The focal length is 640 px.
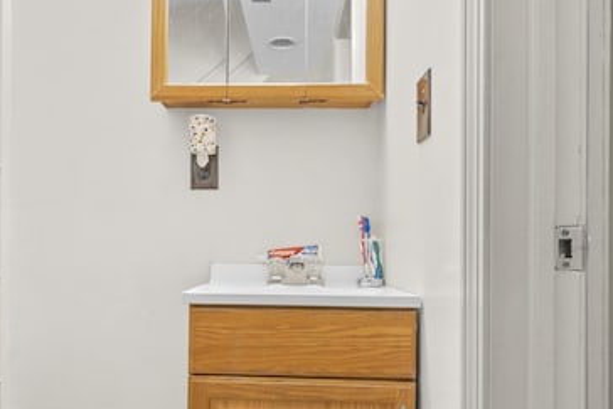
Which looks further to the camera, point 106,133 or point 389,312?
point 106,133

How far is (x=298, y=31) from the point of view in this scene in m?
1.88

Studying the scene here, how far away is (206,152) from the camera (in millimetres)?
1877

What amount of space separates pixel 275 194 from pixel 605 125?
1095mm

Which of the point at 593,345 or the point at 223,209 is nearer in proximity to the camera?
the point at 593,345

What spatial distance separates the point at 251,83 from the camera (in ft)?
6.06

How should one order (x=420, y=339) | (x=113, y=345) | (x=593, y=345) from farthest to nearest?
(x=113, y=345) → (x=420, y=339) → (x=593, y=345)

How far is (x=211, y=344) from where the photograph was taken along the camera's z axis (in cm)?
143

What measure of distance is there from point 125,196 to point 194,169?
8.7 inches

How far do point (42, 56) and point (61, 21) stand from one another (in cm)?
12

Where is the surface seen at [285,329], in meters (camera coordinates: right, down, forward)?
(-0.05, 0.28, 1.44)

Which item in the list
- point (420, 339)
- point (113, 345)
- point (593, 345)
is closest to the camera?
point (593, 345)

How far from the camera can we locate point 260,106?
1.91 m

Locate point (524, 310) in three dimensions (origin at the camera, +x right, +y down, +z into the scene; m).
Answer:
(0.30, 0.15, 0.92)

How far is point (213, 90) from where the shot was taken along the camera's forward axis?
72.1 inches

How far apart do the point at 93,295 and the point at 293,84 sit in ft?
2.78

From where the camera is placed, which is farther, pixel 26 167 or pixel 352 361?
pixel 26 167

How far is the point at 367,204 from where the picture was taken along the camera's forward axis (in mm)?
1926

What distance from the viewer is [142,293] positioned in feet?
6.14

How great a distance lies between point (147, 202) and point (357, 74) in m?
0.71

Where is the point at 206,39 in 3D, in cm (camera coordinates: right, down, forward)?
(-29, -47, 187)

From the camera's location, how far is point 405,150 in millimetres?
1560

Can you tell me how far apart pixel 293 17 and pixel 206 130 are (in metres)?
0.40
